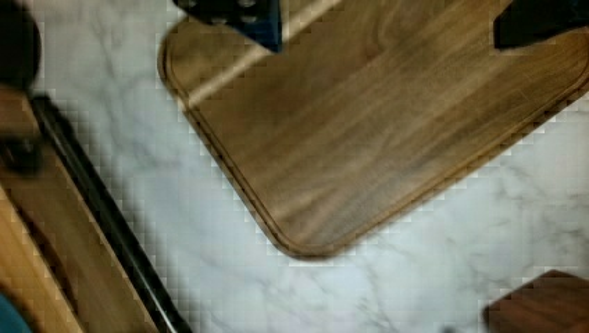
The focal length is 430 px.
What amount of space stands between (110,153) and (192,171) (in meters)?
0.10

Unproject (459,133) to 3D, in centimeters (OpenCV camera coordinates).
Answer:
(15.7, -2.8, 42.7)

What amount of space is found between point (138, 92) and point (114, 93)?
28 millimetres

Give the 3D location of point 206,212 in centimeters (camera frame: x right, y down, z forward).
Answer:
(-10.1, 5.4, 45.6)

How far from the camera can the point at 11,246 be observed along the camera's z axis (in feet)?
1.09

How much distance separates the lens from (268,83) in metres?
0.45

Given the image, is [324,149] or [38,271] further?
[324,149]

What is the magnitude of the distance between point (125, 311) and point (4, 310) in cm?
11.3

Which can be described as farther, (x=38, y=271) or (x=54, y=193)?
(x=54, y=193)

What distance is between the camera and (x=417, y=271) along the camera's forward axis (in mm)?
433

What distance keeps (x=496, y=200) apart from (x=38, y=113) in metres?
0.45

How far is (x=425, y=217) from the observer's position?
435 millimetres

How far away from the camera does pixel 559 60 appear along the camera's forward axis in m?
0.43

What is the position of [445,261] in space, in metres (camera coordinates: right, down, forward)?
(0.145, 0.100, 0.431)

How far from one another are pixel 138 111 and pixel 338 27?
0.23m

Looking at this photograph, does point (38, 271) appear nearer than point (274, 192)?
Yes

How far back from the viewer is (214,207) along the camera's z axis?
456 mm

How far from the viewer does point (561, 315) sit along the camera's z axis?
33.6cm

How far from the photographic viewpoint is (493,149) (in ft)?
1.40

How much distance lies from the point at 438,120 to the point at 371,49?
0.324ft

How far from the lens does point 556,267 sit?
0.42 meters
